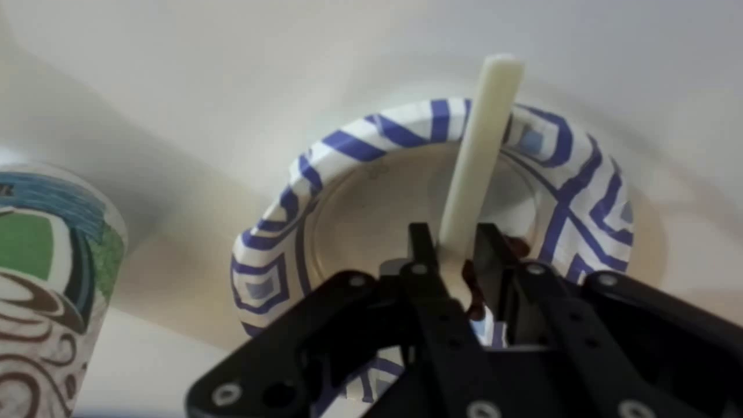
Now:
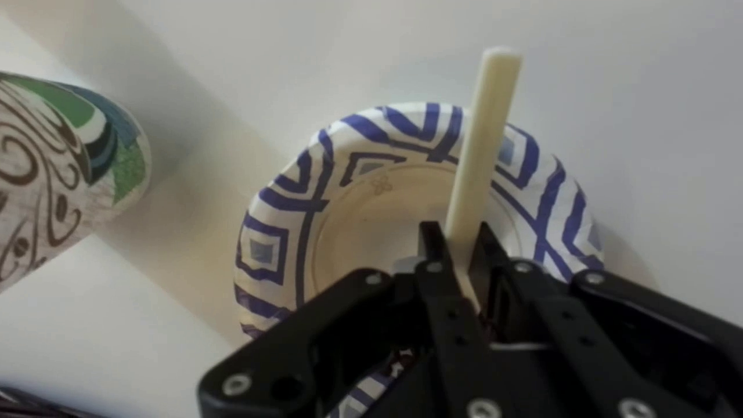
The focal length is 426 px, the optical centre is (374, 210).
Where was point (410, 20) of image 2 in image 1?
[415, 50]
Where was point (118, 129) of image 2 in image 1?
[83, 227]
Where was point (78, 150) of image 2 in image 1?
[61, 308]
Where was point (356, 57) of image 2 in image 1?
[350, 97]
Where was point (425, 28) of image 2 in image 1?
[433, 58]
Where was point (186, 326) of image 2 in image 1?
[199, 349]
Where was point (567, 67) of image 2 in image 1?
[592, 90]
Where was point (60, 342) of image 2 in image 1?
hidden
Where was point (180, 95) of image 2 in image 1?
[141, 154]
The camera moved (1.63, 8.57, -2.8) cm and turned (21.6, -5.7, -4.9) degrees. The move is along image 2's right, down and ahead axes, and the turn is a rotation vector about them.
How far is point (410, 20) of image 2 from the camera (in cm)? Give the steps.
In image 1: (415, 50)
Lens distortion: small
Corrected for the turn = (415, 50) rotated by (-21.6, 5.7, 4.9) degrees = (461, 222)
Shift in y = 222 - 20 = 202 px
Pixels from centre = 222 - 210 = 12 px
Depth = (focal length * move down - pixels from centre * move ahead) / shift = (426 * 8.57 - 12 * (-2.8)) / 202 = (3650.82 - (-33.6)) / 202 = 3684.42 / 202 = 18.2 cm
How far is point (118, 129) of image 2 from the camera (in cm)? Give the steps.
In image 1: (83, 227)
Lens distortion: small
Corrected for the turn = (83, 227) rotated by (-21.6, 5.7, 4.9) degrees = (115, 367)
Shift in y = 367 - 129 = 238 px
Pixels from centre = 367 - 210 = 157 px
Depth = (focal length * move down - pixels from centre * move ahead) / shift = (426 * 8.57 - 157 * (-2.8)) / 238 = (3650.82 - (-439.6)) / 238 = 4090.42 / 238 = 17.2 cm
